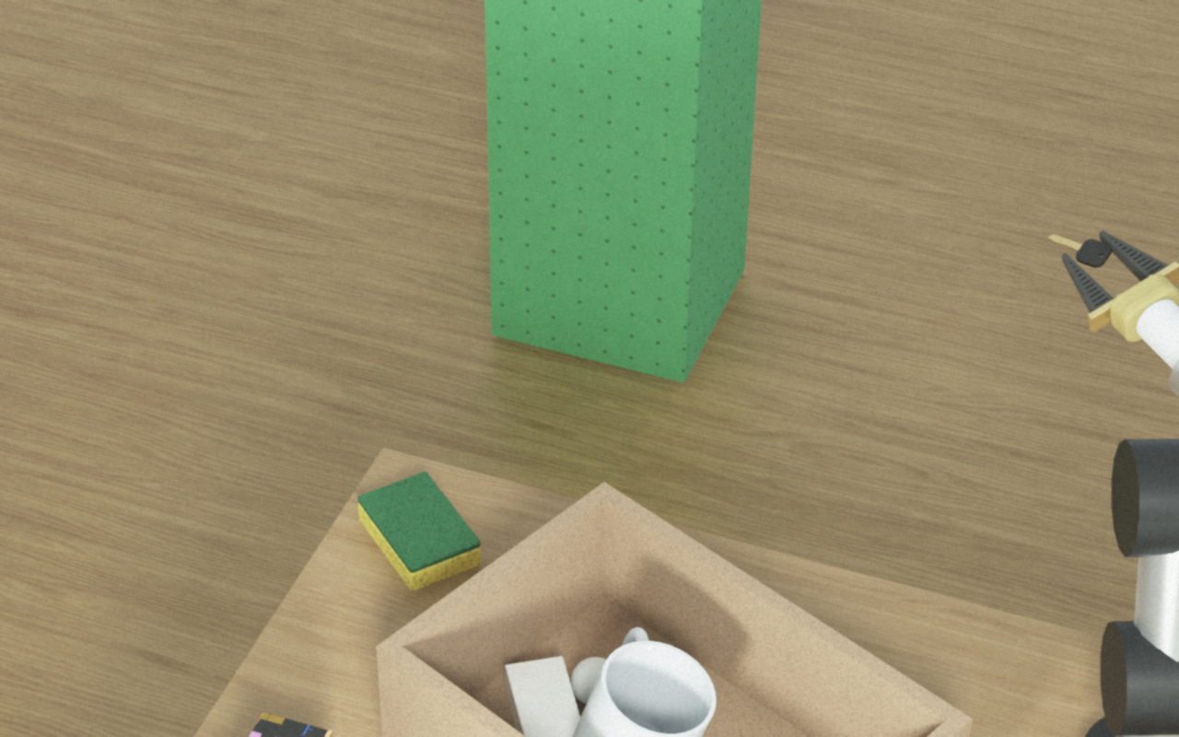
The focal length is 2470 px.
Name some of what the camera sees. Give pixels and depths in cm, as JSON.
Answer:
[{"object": "mug", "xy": [648, 693], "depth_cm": 196.0}]

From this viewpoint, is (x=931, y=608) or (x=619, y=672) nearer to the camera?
(x=619, y=672)

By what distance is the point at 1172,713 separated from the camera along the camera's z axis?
6.072 ft

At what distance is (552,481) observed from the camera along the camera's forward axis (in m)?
3.298

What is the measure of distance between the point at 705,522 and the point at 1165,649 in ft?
4.650

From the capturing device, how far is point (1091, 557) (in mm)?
3197

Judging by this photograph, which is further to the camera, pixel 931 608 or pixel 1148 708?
pixel 931 608

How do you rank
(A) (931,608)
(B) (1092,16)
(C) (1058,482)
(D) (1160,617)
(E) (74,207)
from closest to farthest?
1. (D) (1160,617)
2. (A) (931,608)
3. (C) (1058,482)
4. (E) (74,207)
5. (B) (1092,16)

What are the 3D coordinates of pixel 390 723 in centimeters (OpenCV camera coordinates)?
(-15.9, 28.2, 196.4)

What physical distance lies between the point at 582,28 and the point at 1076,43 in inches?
51.01

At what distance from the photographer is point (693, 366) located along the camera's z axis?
3476 mm

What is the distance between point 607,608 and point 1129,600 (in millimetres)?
1229

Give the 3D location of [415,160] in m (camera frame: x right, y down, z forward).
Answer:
(-0.271, -0.324, 3.857)

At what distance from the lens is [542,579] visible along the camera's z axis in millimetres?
2033

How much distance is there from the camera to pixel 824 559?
3189mm

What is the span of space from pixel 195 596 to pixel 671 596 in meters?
1.223

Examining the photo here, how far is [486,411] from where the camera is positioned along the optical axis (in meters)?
3.405

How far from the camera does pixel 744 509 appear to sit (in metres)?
3.259
